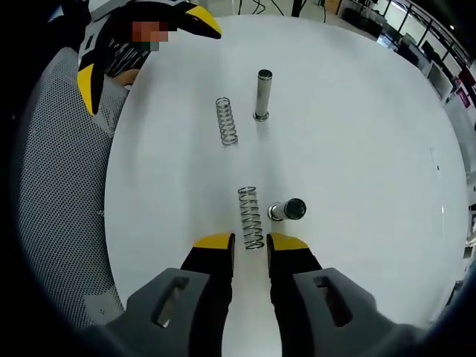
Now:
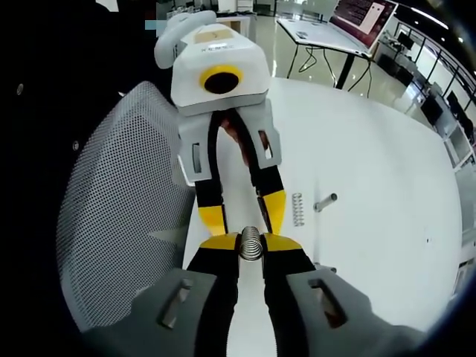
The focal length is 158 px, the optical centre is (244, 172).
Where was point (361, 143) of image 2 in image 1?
[318, 53]
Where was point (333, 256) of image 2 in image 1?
[308, 179]
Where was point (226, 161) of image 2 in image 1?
[144, 95]
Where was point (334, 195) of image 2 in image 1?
[268, 69]
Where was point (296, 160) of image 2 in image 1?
[227, 70]
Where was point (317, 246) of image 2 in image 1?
[274, 165]
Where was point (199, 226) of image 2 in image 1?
[115, 172]
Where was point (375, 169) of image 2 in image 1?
[344, 76]
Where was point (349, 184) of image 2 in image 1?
[309, 85]
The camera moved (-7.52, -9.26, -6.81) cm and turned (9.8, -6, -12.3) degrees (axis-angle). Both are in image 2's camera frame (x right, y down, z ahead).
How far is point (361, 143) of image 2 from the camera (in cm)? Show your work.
Same point in image 1: (318, 53)
Lens distortion: too large to triangulate
Depth ≈ 31.8 cm
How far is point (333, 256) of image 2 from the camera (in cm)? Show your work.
Same point in image 1: (308, 179)
Lens distortion: too large to triangulate
Depth ≈ 20.3 cm
